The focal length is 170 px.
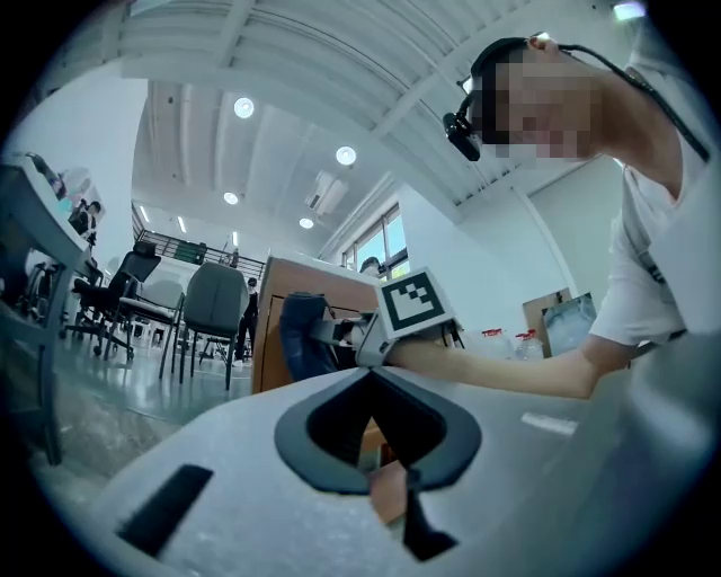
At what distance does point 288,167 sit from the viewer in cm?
483.7

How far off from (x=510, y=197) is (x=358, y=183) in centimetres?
444.4

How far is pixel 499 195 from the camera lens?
2084 millimetres

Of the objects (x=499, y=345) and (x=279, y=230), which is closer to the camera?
(x=499, y=345)

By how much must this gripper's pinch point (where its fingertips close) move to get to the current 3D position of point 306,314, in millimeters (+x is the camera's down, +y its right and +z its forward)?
(-12, -91, 124)

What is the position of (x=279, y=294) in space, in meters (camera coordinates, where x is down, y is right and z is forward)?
(0.014, -0.146, 0.273)

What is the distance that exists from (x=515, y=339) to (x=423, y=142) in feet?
9.032

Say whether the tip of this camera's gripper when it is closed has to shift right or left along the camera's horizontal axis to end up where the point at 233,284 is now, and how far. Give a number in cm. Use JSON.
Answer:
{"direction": "left", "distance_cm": 91.3}

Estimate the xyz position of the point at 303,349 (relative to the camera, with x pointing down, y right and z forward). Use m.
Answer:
(0.088, -0.085, 0.220)

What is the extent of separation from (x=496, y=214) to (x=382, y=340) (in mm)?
3075

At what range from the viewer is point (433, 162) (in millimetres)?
1976

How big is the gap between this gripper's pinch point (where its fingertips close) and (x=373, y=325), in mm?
64

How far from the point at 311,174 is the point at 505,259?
5888 mm

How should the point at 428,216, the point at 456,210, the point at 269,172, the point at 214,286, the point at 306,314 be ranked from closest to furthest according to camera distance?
the point at 306,314 → the point at 214,286 → the point at 456,210 → the point at 428,216 → the point at 269,172

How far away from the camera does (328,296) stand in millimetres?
330

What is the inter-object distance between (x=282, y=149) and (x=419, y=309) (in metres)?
6.567

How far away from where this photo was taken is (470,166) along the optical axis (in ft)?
6.346

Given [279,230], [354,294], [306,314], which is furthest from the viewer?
[279,230]

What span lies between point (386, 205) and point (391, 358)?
5.439 meters

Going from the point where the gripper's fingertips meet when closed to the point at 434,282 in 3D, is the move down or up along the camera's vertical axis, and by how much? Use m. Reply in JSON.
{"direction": "up", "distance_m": 0.058}

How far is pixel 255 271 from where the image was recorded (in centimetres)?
587.4

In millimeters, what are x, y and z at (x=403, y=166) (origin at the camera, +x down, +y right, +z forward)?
(-1514, 484, 1856)

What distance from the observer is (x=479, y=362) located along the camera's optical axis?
0.150 meters

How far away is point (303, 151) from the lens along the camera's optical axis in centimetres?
422.1

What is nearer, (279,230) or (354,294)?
(354,294)

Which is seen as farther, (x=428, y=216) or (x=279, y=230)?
(x=279, y=230)

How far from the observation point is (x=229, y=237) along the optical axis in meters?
5.733
